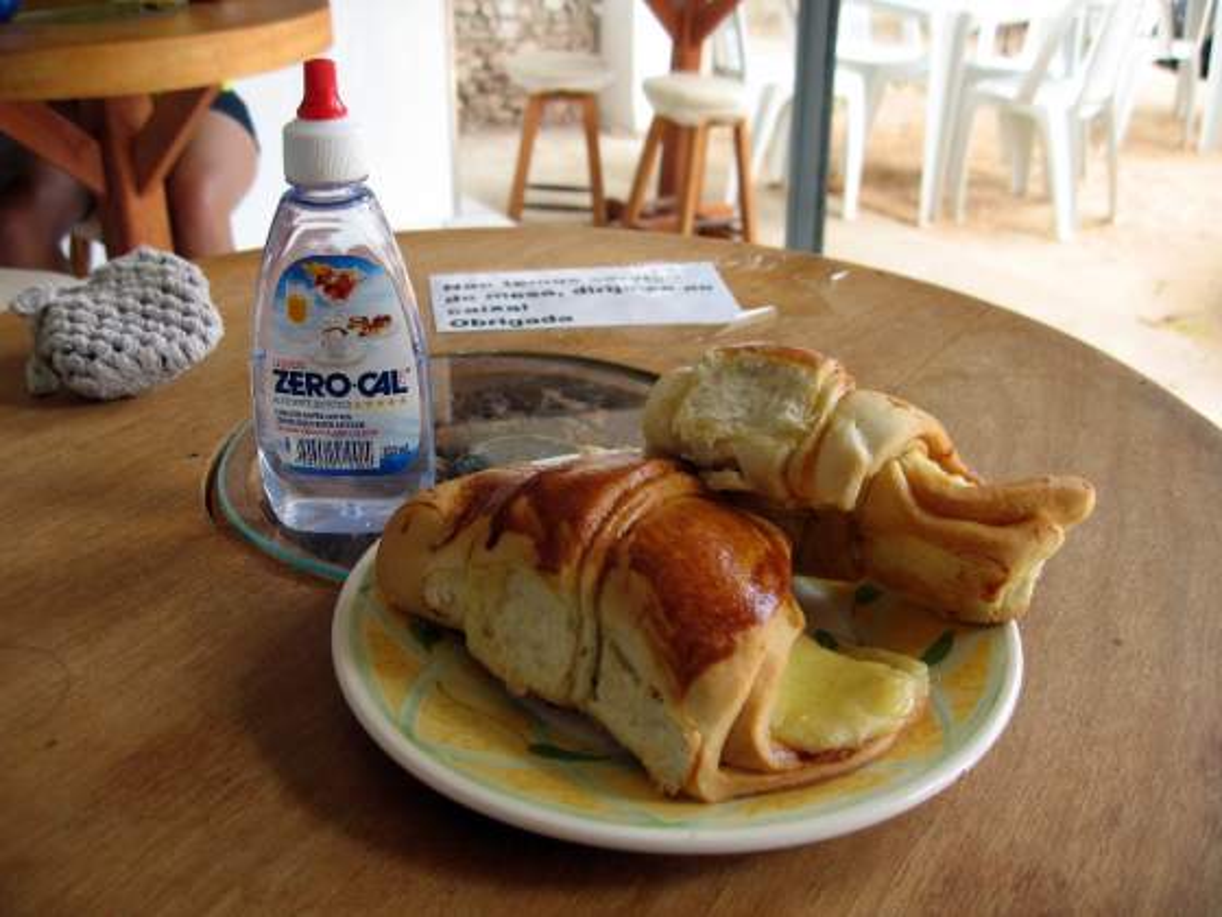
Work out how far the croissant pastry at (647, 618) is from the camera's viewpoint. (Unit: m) 0.456 m.
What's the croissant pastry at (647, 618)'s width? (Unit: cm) 6.3 cm.
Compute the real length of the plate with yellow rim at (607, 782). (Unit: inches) 6.4 in.
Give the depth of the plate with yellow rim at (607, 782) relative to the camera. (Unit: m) 0.461 m.
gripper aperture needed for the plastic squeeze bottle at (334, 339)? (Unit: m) 0.050 m.
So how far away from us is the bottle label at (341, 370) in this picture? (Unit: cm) 55.6 cm.
